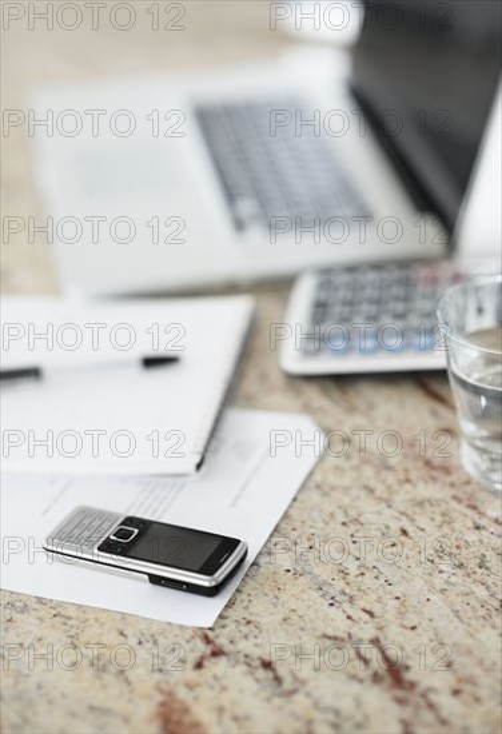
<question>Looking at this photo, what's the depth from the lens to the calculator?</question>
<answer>Relative to the camera, the calculator sits at a depth of 969 millimetres.</answer>
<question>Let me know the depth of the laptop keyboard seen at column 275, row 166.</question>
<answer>From where the picture was taken, the laptop keyboard seen at column 275, row 166 is about 1230 millimetres away.</answer>
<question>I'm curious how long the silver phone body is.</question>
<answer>Lengthwise, the silver phone body comes in at around 95 millimetres.</answer>
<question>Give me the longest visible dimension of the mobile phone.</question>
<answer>In real life, the mobile phone is about 99 millimetres long.</answer>
